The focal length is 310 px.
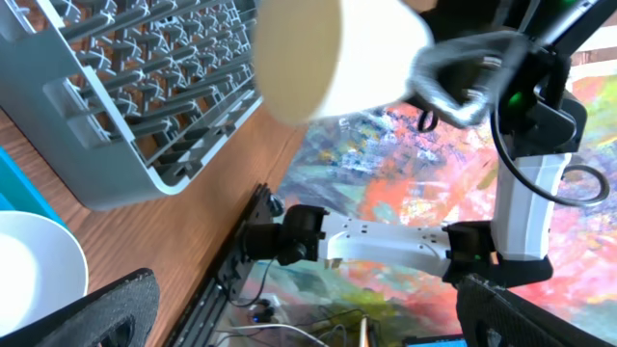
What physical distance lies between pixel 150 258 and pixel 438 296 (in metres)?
1.218

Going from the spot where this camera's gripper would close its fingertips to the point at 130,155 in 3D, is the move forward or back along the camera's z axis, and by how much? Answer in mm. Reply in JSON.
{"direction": "forward", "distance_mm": 182}

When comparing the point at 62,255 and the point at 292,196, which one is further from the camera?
the point at 292,196

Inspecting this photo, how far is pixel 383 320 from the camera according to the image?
1413mm

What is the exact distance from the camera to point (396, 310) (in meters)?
1.369

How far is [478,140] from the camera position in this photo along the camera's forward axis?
928mm

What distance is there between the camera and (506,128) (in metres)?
0.313

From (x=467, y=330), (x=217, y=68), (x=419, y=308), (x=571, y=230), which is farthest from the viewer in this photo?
(x=419, y=308)

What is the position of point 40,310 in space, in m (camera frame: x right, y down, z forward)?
(-0.229, 0.116, 0.264)

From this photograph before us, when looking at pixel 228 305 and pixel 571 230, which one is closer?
pixel 228 305

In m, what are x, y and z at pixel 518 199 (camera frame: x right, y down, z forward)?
(0.250, 0.029, 0.372)

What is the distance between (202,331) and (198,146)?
0.260m

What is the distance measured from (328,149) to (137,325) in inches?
38.30

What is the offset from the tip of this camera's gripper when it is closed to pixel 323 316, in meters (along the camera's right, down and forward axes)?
(0.068, 0.642, 1.393)

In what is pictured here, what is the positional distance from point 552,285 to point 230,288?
1.153 metres

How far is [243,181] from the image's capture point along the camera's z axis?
2.049 feet

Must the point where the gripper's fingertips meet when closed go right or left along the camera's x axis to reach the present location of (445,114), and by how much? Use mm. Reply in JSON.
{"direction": "right", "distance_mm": 87}

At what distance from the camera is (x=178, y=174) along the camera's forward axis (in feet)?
1.147

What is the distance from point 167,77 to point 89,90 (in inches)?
8.15

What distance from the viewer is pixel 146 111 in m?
0.409

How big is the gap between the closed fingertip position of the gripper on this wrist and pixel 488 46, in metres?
0.170

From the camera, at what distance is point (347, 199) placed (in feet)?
3.655

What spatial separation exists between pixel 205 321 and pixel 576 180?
0.984m

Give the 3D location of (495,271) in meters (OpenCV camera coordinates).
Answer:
(0.253, 0.131, 0.423)

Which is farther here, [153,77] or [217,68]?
[217,68]

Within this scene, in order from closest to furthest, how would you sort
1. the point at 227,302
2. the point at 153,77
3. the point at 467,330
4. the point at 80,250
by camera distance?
the point at 467,330, the point at 80,250, the point at 153,77, the point at 227,302

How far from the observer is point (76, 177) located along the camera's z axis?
30.5 centimetres
